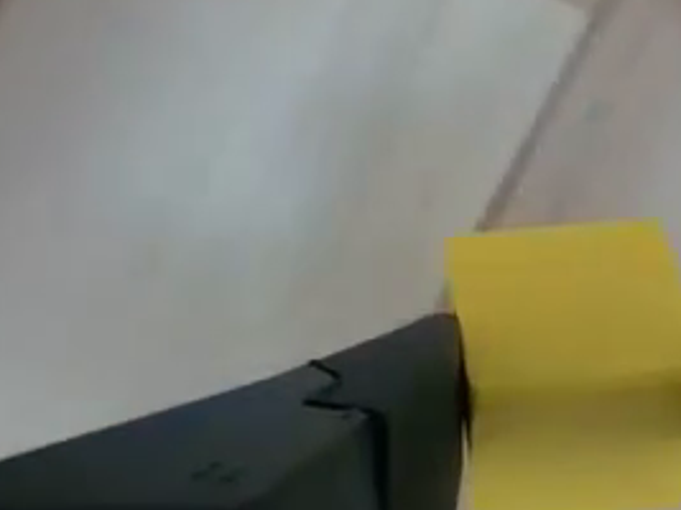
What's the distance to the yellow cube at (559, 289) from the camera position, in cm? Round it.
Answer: Around 10cm.
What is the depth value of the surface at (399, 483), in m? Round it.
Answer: About 0.07m from the camera.
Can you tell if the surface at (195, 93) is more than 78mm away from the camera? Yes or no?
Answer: yes
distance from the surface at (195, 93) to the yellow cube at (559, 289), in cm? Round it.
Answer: Roughly 8cm in a straight line.
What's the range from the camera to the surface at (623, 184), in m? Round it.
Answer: I'd say 0.14m.
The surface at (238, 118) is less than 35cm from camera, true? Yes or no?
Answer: yes
